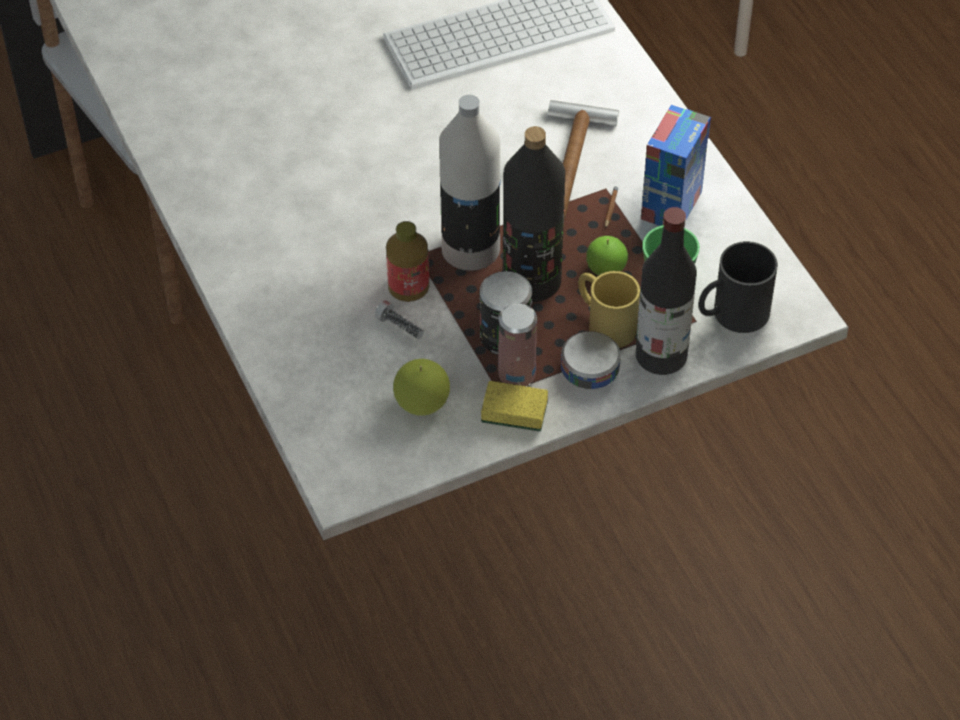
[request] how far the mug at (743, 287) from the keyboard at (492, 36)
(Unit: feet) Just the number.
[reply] 2.3
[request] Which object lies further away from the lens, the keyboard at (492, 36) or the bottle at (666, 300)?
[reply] keyboard
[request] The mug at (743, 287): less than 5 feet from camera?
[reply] no
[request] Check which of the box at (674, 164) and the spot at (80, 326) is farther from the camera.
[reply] spot at (80, 326)
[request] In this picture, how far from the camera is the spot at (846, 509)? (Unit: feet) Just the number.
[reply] 13.5
